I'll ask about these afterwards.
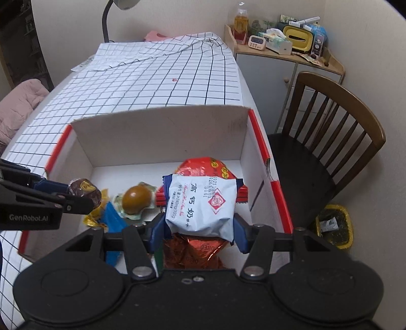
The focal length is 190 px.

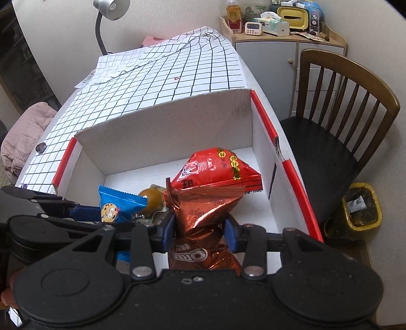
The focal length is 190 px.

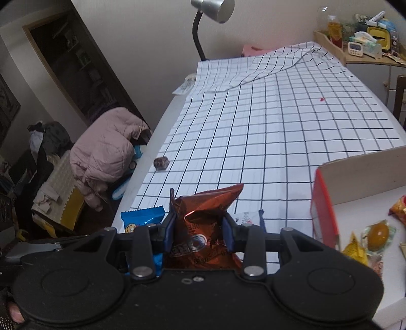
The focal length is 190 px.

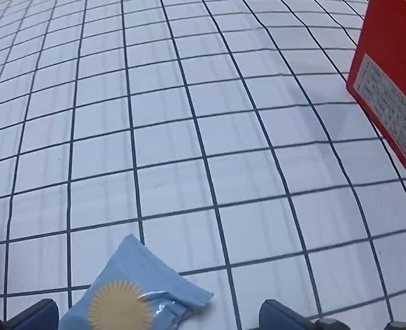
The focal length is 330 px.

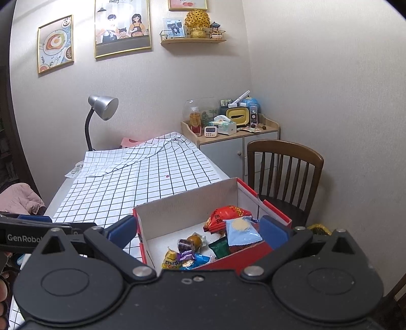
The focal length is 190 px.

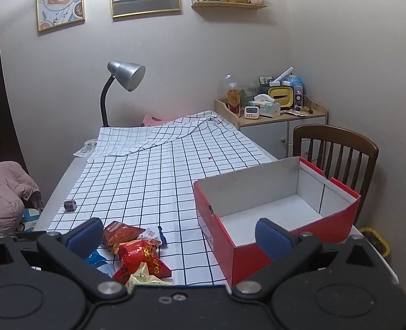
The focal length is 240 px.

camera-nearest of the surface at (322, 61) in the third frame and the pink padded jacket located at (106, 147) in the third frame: The surface at (322, 61) in the third frame.
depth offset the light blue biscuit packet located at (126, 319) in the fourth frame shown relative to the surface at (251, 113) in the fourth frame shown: -10.2 cm.
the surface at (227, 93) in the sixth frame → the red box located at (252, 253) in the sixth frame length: 102.5 cm.
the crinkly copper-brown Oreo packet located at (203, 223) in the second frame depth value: 12.3 cm.
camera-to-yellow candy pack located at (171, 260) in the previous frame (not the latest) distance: 36.2 cm.
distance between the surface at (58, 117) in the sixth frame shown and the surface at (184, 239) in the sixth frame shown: 114.9 cm.
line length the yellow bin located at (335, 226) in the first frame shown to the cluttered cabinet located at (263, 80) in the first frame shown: 79.0 cm.
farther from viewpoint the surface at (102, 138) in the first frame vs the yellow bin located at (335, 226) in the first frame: The yellow bin located at (335, 226) in the first frame.
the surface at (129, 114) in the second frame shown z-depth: 24.1 cm.
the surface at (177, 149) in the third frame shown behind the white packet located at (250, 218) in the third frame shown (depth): 23.6 cm.
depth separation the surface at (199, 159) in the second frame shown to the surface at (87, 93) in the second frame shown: 43.8 cm.
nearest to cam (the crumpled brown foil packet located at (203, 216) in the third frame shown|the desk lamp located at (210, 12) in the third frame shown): The crumpled brown foil packet.
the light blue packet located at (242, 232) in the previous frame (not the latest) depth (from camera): 32.7 cm.
